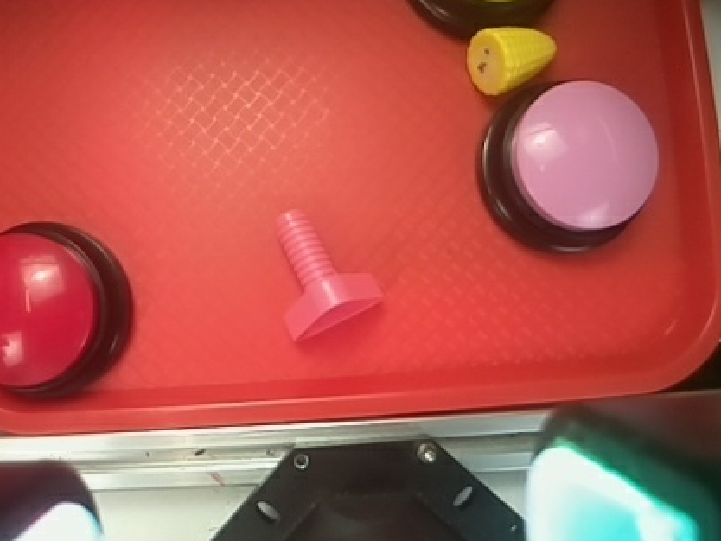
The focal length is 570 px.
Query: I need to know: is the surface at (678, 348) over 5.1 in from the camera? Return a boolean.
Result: true
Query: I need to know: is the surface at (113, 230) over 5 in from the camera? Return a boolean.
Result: true
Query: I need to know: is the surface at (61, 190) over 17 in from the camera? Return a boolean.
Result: false
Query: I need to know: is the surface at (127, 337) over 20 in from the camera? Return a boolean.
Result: false
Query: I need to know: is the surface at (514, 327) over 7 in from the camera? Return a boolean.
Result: true
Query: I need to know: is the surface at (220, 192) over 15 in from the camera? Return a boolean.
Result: false
